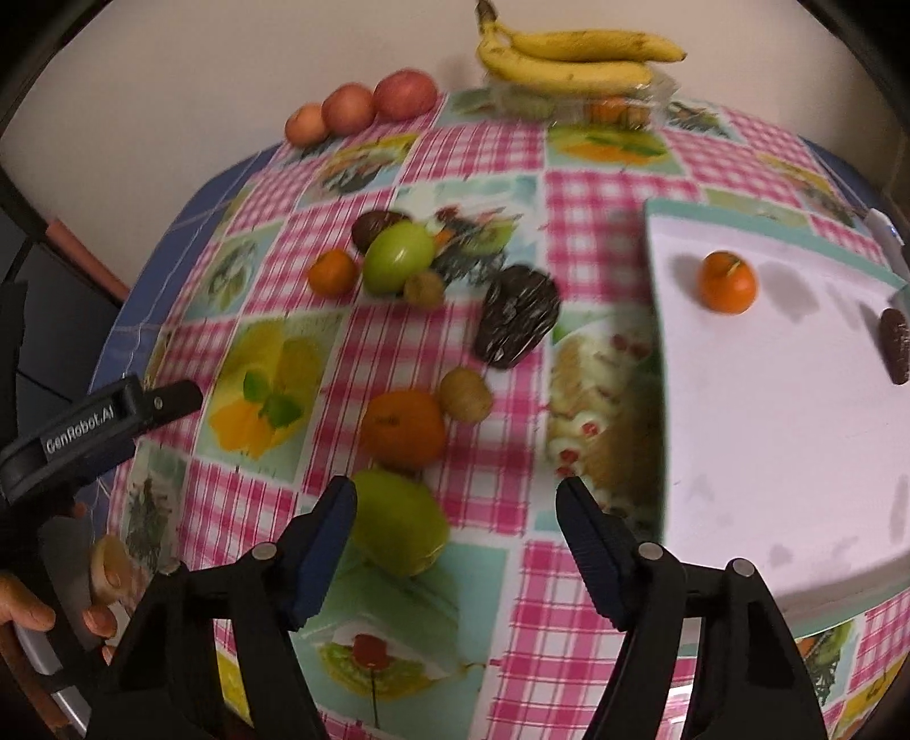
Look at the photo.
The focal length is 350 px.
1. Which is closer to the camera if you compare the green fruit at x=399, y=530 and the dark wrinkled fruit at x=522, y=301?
green fruit
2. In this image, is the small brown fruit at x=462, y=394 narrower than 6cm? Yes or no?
yes
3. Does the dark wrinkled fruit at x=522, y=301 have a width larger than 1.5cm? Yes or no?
yes
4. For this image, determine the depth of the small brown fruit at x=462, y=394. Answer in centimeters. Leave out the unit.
15.7
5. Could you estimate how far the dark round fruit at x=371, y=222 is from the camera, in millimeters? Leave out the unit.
213
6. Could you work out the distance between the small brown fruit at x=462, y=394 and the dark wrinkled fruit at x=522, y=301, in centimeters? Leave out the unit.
5.2
